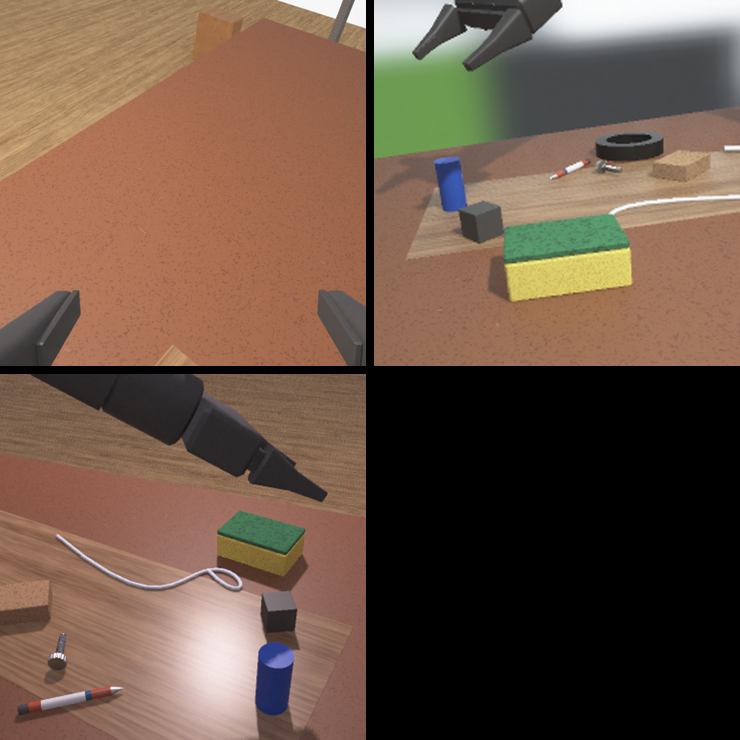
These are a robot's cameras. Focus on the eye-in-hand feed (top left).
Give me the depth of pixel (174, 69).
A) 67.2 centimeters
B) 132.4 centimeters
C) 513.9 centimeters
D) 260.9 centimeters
D)
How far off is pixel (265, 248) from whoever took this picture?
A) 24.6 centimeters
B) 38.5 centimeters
B)
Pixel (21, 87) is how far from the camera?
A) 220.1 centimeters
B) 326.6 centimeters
A)
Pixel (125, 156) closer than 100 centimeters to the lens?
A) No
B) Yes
B)
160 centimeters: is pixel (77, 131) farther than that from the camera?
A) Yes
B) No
A)
